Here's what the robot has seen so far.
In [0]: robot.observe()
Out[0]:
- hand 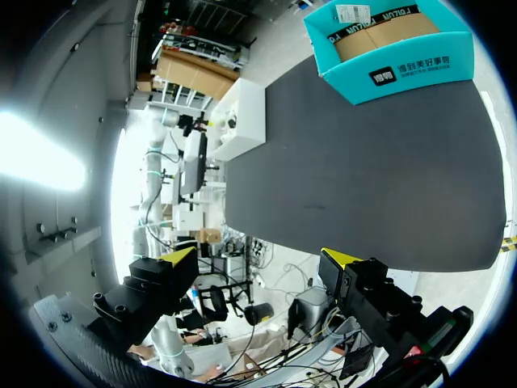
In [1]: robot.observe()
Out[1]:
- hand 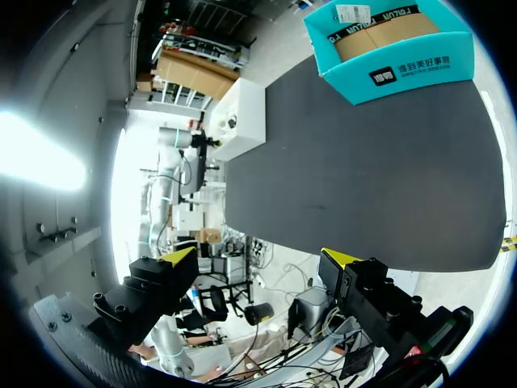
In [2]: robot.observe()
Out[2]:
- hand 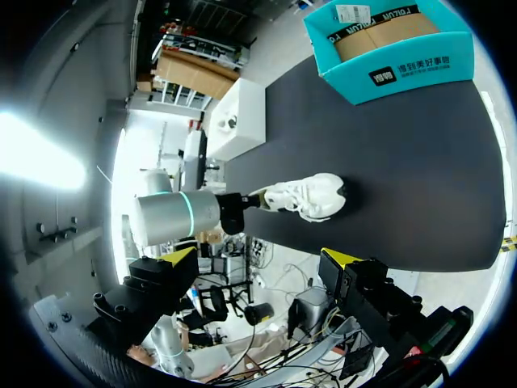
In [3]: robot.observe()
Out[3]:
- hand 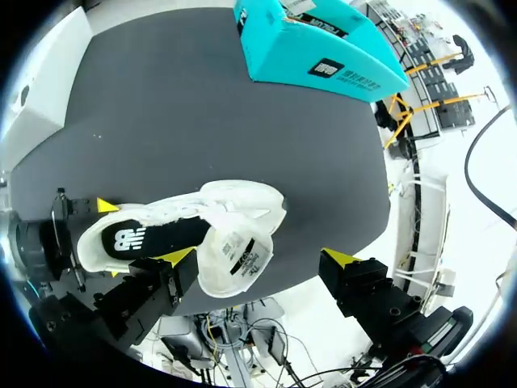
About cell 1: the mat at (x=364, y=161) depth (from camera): 0.36 m
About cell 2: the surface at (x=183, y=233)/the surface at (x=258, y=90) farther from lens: the surface at (x=258, y=90)
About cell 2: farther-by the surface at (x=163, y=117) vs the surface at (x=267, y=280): 2.39 m
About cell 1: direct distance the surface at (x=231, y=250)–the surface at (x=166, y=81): 3.99 m
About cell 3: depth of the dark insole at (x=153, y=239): 0.20 m
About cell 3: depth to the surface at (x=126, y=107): 0.20 m
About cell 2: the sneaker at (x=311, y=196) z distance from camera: 0.37 m
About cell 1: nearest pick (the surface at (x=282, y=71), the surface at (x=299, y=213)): the surface at (x=299, y=213)
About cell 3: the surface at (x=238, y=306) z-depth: 0.89 m
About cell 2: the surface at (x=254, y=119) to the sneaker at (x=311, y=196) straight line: 0.46 m
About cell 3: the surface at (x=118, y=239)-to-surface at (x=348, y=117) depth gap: 0.19 m
